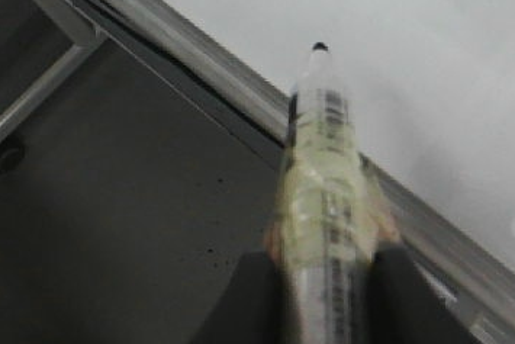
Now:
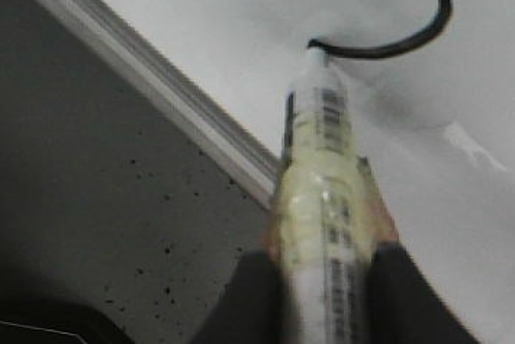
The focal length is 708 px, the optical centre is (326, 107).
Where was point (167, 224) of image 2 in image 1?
hidden
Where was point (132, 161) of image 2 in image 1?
[208, 250]
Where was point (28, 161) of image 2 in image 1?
[113, 254]
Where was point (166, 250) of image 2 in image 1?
hidden
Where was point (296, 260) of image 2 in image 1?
moved
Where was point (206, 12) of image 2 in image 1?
[289, 32]
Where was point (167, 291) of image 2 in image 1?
out of view
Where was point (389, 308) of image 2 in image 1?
on the gripper
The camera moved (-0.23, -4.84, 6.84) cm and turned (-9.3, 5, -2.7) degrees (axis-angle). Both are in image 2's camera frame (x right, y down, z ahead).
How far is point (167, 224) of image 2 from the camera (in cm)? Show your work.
In image 1: hidden, so can't triangulate
Depth ≈ 104.4 cm
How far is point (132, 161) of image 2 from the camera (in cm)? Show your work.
In image 1: (208, 250)
Lens distortion: small
Corrected for the turn = (208, 250) rotated by (9.3, -5, 2.7) degrees = (142, 128)
Parallax in y = 128 - 161 = -33 px
Pixels from centre = 128 - 107 = 21 px
Depth = (focal length · move down - pixels from centre · move ahead) / parallax = (708 · (-4.84) - 21 · 6.84) / (-33) = (-3426.72 - 143.64) / (-33) = -3570.36 / (-33) = 108.2 cm
